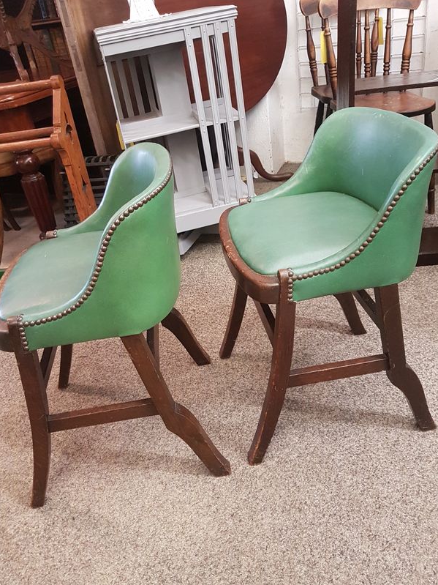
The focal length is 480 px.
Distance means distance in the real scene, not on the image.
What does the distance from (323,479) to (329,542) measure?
0.16 meters

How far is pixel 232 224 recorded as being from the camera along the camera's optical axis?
1.27 metres

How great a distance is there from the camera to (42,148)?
2.41 m

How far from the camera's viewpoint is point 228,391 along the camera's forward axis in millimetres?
1492

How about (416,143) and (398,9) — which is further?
(398,9)

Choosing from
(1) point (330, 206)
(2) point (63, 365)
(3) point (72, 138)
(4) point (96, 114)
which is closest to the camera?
(1) point (330, 206)

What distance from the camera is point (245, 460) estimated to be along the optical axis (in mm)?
1257

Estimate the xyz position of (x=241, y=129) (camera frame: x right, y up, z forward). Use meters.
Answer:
(0.10, 0.72, 2.14)

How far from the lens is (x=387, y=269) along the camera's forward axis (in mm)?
1052

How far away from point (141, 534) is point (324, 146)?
1081 mm

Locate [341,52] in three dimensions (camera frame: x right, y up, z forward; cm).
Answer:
(41, 81, 163)

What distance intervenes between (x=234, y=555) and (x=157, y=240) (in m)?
0.69

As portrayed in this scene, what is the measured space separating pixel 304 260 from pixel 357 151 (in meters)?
0.38

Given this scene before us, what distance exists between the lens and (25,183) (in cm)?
210

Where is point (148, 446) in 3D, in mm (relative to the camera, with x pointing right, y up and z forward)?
(-197, -428, 1350)

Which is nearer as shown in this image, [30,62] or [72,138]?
[72,138]

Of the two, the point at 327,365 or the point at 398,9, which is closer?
the point at 327,365

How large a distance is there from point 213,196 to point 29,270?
1148mm

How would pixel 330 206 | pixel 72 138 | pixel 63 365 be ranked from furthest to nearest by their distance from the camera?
1. pixel 72 138
2. pixel 63 365
3. pixel 330 206

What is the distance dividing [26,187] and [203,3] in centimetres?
136

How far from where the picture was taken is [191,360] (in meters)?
1.66

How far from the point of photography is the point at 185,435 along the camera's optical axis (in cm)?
117

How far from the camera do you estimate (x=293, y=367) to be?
1.53 metres
